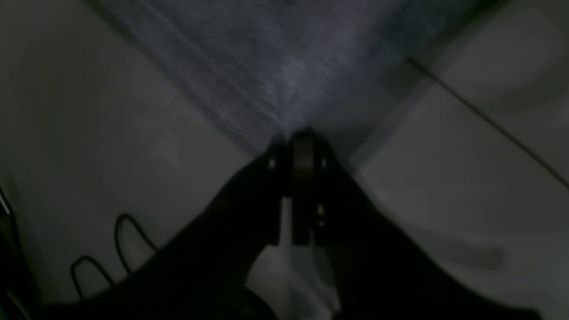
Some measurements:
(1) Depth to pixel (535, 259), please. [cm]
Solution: 8.7
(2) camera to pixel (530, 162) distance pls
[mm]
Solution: 79
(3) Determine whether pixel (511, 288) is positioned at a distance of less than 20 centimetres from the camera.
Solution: yes
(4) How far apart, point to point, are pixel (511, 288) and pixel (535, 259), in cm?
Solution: 1.6
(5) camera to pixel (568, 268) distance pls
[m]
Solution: 0.081
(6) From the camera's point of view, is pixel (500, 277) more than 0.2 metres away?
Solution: no
